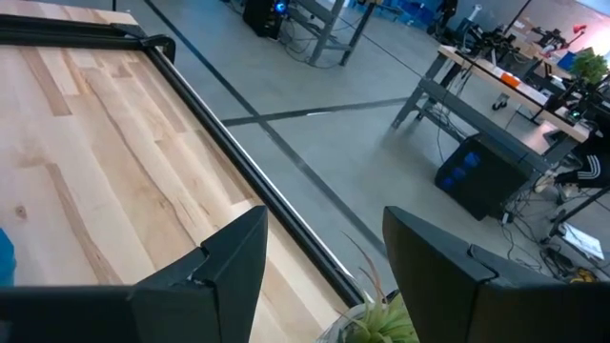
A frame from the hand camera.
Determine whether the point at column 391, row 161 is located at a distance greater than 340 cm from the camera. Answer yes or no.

no

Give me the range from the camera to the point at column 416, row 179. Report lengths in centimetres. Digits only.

250

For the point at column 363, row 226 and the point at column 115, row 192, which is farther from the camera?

point at column 363, row 226

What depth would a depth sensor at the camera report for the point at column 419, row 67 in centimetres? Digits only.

470

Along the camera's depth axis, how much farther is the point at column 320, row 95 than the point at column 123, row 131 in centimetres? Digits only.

244

